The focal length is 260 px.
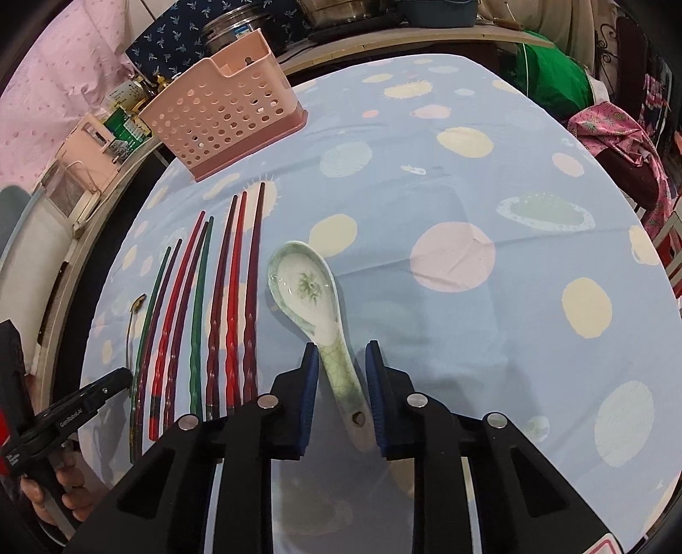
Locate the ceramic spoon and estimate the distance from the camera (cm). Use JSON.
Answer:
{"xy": [316, 294], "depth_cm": 14.5}

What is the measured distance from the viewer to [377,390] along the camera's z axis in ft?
0.286

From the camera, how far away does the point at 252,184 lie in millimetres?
244

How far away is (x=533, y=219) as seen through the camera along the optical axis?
0.415 ft

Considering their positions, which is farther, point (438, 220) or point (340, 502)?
point (438, 220)

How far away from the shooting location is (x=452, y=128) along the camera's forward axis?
18.7 centimetres

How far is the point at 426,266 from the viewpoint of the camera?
13.8 centimetres

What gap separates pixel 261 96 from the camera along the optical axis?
0.232m

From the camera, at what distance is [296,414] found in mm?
75

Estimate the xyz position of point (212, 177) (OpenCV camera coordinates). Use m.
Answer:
(-0.176, -0.147, 0.304)

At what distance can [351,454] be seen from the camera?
107 mm

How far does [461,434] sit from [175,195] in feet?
1.462

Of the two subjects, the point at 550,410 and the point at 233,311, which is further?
the point at 233,311

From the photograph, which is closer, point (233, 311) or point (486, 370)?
point (486, 370)

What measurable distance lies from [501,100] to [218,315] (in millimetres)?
344

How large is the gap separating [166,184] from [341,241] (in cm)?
44.0

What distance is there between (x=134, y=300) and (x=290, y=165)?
0.783ft

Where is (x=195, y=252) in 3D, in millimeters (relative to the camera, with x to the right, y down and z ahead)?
(-142, -33, 224)
